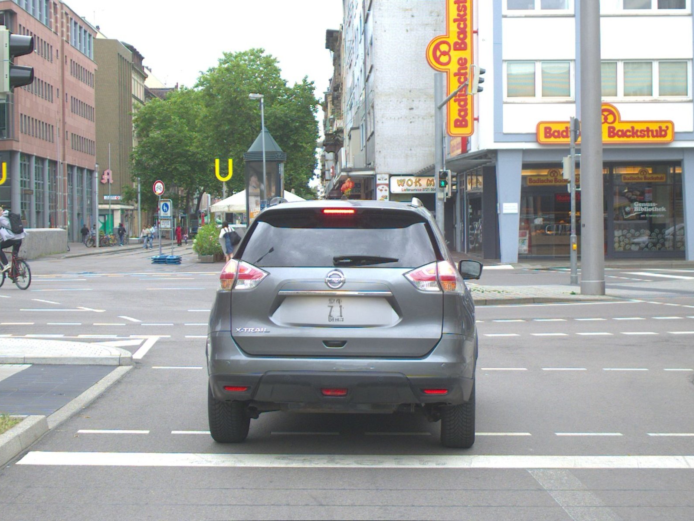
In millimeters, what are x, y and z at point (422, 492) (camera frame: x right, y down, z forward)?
(436, 1332, 8624)

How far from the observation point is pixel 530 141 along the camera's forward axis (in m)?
48.8

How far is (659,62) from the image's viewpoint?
161 ft

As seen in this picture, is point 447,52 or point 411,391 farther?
point 447,52

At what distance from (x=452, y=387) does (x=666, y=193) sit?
47.0m

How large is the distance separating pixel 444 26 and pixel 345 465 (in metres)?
54.8

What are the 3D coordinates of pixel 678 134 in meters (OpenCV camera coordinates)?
(10.82, -4.07, 48.65)

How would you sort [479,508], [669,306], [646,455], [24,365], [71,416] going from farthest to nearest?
1. [669,306]
2. [24,365]
3. [71,416]
4. [646,455]
5. [479,508]

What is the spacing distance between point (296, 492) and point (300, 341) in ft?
3.37

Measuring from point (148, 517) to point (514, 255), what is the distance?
4208 cm

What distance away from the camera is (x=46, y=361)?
1564 cm

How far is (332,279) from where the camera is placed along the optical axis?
362 inches

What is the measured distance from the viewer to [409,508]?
8.11 metres

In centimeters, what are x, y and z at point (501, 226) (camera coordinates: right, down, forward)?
(555, -121, 5344)

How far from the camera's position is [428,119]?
6309cm

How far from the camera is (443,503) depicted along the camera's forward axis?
8351mm

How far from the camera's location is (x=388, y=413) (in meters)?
9.36

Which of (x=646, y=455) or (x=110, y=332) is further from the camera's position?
(x=110, y=332)

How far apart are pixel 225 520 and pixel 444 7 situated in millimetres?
56774

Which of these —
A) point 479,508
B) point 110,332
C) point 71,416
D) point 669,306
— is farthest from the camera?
point 669,306

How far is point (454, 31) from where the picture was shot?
63.0m

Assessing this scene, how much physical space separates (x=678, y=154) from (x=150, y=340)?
3373 centimetres

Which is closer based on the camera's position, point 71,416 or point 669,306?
point 71,416
